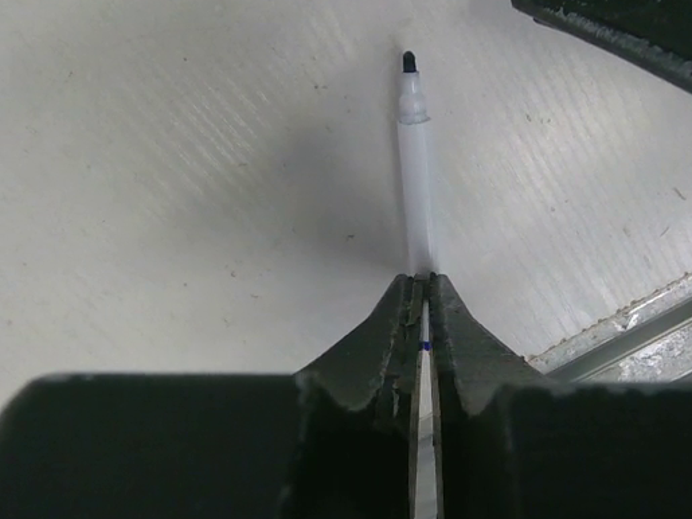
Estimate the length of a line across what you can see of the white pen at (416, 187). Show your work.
True span ≈ 6.3 cm
Opposite edges: (409, 51), (421, 273)
Apparent span = √((421 − 409)² + (273 − 51)²) = 222 px
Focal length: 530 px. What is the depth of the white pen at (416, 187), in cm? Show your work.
Distance from the camera = focal length × true span / apparent span = 530 × 6.3 / 222 = 15.0 cm
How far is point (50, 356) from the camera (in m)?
0.17
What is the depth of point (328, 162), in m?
0.15
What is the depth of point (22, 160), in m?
0.14
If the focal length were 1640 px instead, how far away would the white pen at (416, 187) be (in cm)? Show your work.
Distance from the camera = focal length × true span / apparent span = 1640 × 6.3 / 222 = 46.5 cm
